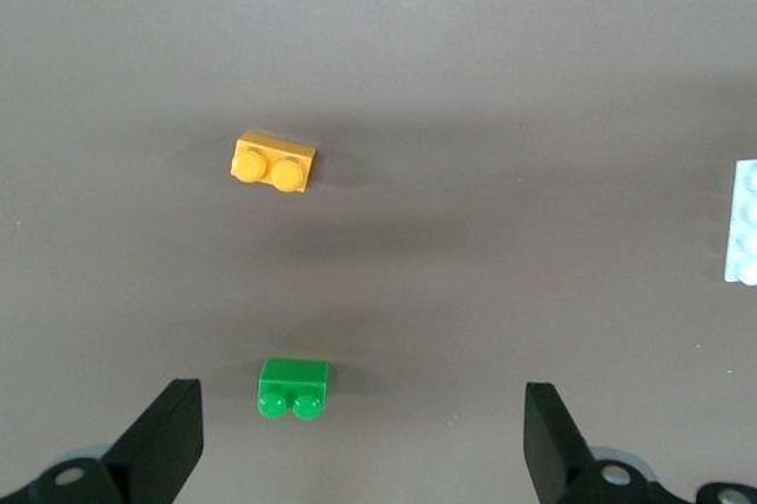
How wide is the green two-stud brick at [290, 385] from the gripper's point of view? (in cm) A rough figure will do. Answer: approx. 6cm
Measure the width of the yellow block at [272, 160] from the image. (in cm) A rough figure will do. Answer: approx. 4cm
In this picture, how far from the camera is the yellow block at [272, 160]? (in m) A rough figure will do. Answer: approx. 0.45m
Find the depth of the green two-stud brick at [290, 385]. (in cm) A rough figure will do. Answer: approx. 51cm
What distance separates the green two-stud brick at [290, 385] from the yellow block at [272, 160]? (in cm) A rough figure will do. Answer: approx. 22cm
